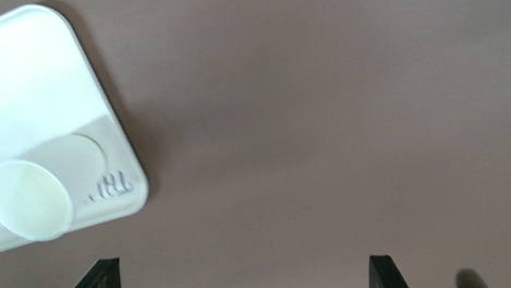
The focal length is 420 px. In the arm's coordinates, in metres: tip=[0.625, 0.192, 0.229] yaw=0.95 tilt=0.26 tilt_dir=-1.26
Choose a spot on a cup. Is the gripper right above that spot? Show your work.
Cup: at (32, 190)
Going straight down, the gripper lands at: (297, 95)
Offset right in the picture ≈ -0.217 m
Offset up in the picture ≈ -0.066 m
Picture right, in the arm's axes = (cos(yaw), sin(yaw)) = (cos(0.95), sin(0.95)) = (0.582, 0.813)
Picture up, in the arm's axes = (-sin(yaw), cos(yaw)) = (-0.813, 0.582)
Move = offset right · picture right + offset up · picture up = -0.217 · (0.582, 0.813) + (-0.066) · (-0.813, 0.582) = (-0.073, -0.215) m
Goal = tip + move = (0.625, 0.192) + (-0.073, -0.215) = (0.552, -0.023) m
Length of the move = √((-0.073)² + (-0.215)²) = 0.227 m
Lined up (within 0.02 m)? 0.227 ≥ 0.02, so no
